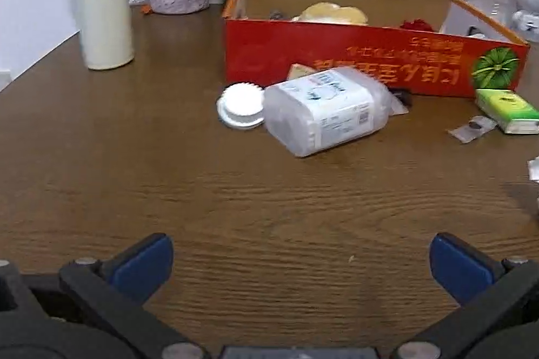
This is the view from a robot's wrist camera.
How wide should I open the fingers to get around the white round cap at <239, 105>? Tell me briefly.
=> roughly 38 millimeters
Tell which is farther away: the white round cap at <239, 105> or the red cardboard box. Tell me briefly.
=> Farther: the red cardboard box
